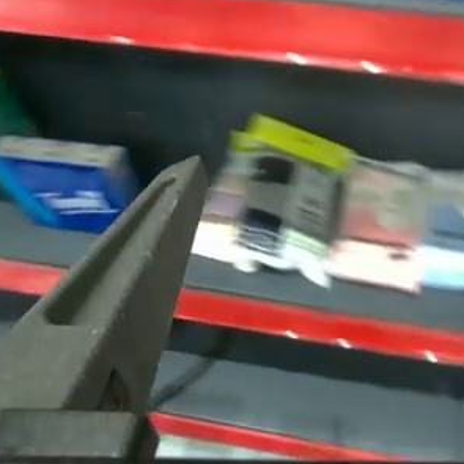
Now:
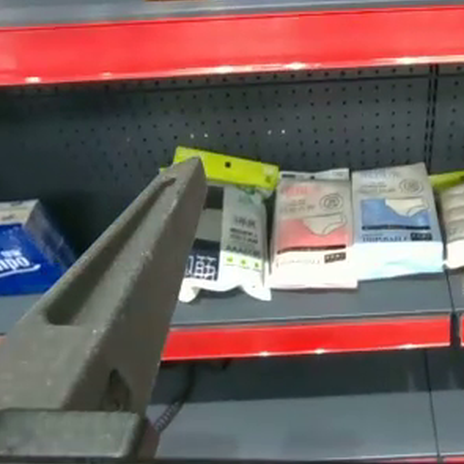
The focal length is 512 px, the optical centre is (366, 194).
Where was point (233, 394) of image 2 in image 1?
[267, 361]
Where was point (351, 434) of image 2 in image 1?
[374, 426]
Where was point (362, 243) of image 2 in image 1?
[428, 247]
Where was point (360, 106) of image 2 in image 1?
[449, 105]
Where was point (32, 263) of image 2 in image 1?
[104, 206]
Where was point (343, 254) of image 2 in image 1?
[407, 254]
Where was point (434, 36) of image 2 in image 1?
out of view
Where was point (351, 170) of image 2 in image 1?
[427, 168]
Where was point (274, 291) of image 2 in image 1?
[332, 279]
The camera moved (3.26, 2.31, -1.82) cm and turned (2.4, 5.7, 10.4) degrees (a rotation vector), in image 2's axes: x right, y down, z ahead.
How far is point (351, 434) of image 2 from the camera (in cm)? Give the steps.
Match in image 1: (374, 426)
Lens distortion: small
Without the rotation = (374, 426) rotated by (-2.4, -5.7, -10.4) degrees = (368, 451)
Shift in x = 368 − 351 = 17 px
Pixels from centre = 368 − 366 = 2 px
Depth = (focal length × move right − pixels from centre × move ahead) / shift = (512 × 3.26 − 2 × (-1.82)) / 17 = (1669.12 − (-3.64)) / 17 = 1672.76 / 17 = 98.4 cm
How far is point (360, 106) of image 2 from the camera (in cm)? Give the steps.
Match in image 1: (449, 105)
Lens distortion: small
Without the rotation = (449, 105) rotated by (-2.4, -5.7, -10.4) degrees = (382, 119)
Shift in x = 382 − 360 = 22 px
Pixels from centre = 382 − 366 = 16 px
Depth = (focal length × move right − pixels from centre × move ahead) / shift = (512 × 3.26 − 16 × (-1.82)) / 22 = (1669.12 − (-29.12)) / 22 = 1698.24 / 22 = 77.2 cm
